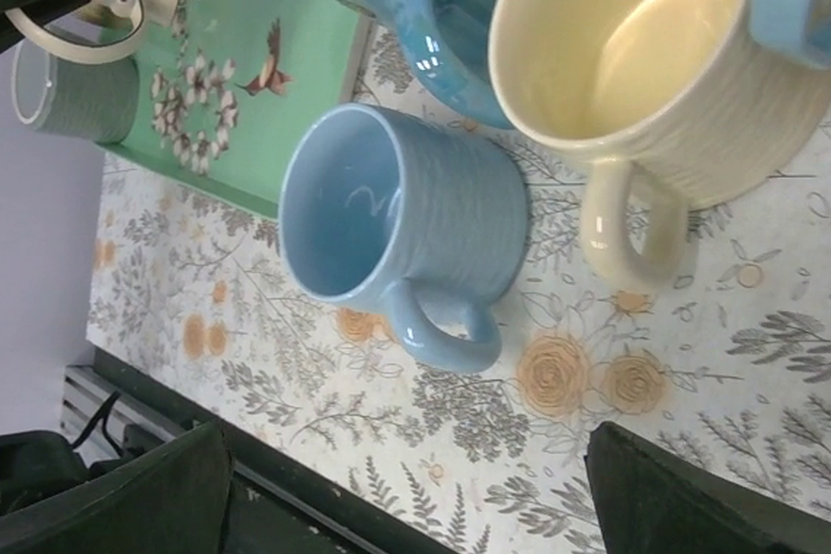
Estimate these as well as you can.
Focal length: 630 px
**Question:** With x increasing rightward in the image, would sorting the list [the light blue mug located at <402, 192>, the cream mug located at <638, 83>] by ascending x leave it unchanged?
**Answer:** Yes

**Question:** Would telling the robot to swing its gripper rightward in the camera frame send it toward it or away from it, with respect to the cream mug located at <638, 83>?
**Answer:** Toward it

